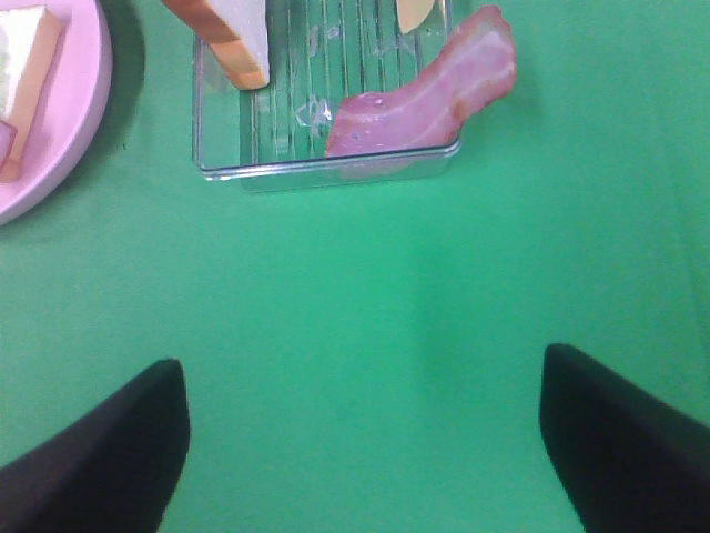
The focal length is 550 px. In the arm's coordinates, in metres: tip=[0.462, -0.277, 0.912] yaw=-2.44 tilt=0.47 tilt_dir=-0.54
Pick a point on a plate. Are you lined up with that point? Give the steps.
Plate: pixel (74, 93)
Going straight down, the gripper lands at: (399, 333)
Offset right in the image ~ -0.199 m
Offset up in the image ~ 0.141 m
Image right, in the arm's axes = (cos(yaw), sin(yaw)) = (cos(-2.44), sin(-2.44)) = (-0.764, -0.645)
Image up, in the arm's axes = (-sin(yaw), cos(yaw)) = (0.645, -0.764)
Move = offset right * image right + offset up * image up = -0.199 * (-0.764, -0.645) + 0.141 * (0.645, -0.764) = (0.243, 0.021) m
Goal = tip + move = (0.462, -0.277) + (0.243, 0.021) = (0.705, -0.256) m
Distance to move = sqrt(0.243**2 + 0.021**2) = 0.244 m
Lined up (within 0.02 m)? 0.244 >= 0.02, so no
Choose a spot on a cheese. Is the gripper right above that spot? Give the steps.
Cheese: pixel (407, 16)
Going straight down, the gripper lands at: (399, 333)
Offset right in the image ~ 0.003 m
Offset up in the image ~ 0.181 m
Image right, in the arm's axes = (cos(yaw), sin(yaw)) = (cos(-2.44), sin(-2.44)) = (-0.764, -0.645)
Image up, in the arm's axes = (-sin(yaw), cos(yaw)) = (0.645, -0.764)
Move = offset right * image right + offset up * image up = 0.003 * (-0.764, -0.645) + 0.181 * (0.645, -0.764) = (0.114, -0.140) m
Goal = tip + move = (0.462, -0.277) + (0.114, -0.140) = (0.576, -0.417) m
Distance to move = sqrt(0.114**2 + (-0.140)**2) = 0.181 m
Lined up (within 0.02 m)? 0.181 >= 0.02, so no
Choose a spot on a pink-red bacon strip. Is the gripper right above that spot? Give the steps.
Pink-red bacon strip: pixel (419, 116)
Going straight down, the gripper lands at: (399, 333)
Offset right in the image ~ 0.011 m
Offset up in the image ~ 0.107 m
Image right, in the arm's axes = (cos(yaw), sin(yaw)) = (cos(-2.44), sin(-2.44)) = (-0.764, -0.645)
Image up, in the arm's axes = (-sin(yaw), cos(yaw)) = (0.645, -0.764)
Move = offset right * image right + offset up * image up = 0.011 * (-0.764, -0.645) + 0.107 * (0.645, -0.764) = (0.061, -0.089) m
Goal = tip + move = (0.462, -0.277) + (0.061, -0.089) = (0.523, -0.366) m
Distance to move = sqrt(0.061**2 + (-0.089)**2) = 0.108 m
Lined up (within 0.02 m)? 0.108 >= 0.02, so no
